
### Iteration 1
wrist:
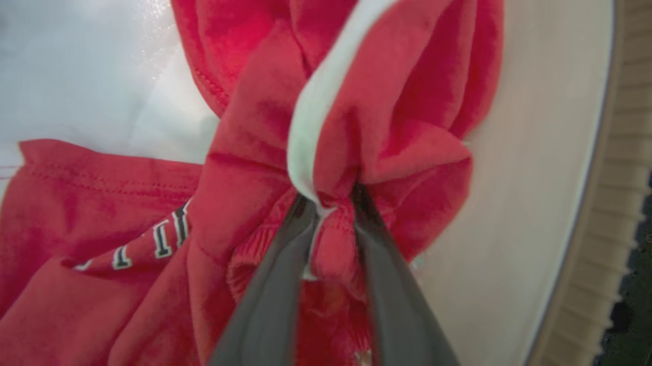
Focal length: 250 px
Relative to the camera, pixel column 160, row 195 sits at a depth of 4.6 inches.
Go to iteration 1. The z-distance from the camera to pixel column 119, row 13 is 4.3 inches.
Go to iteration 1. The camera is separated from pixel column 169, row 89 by 4.7 inches.

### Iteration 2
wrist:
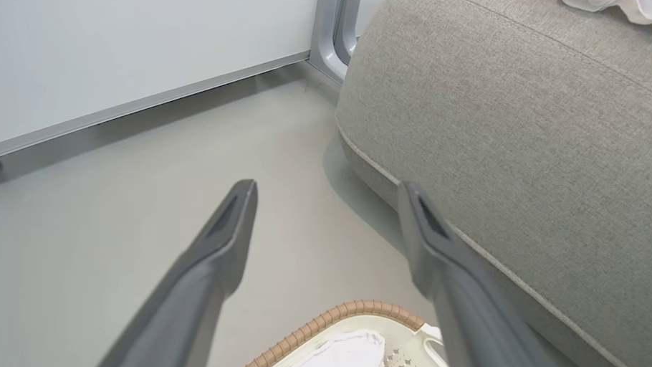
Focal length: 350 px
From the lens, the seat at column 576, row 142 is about 11.3 inches away.
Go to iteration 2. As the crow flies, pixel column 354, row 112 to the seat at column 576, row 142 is 9.4 inches.
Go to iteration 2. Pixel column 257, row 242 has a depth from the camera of 18.7 inches.
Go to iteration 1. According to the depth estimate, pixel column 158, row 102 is 4.8 inches from the camera.
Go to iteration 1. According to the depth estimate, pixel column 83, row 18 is 4.1 inches from the camera.
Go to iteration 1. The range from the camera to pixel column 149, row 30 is 4.5 inches.
